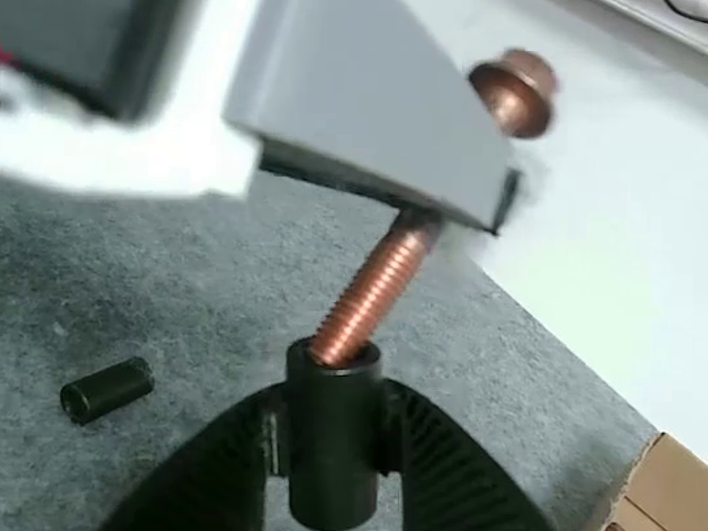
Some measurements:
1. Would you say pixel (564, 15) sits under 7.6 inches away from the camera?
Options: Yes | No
No
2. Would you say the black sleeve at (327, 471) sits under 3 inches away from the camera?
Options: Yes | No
No
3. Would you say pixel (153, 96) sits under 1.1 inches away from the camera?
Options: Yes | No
No
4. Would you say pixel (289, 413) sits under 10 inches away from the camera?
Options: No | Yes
Yes
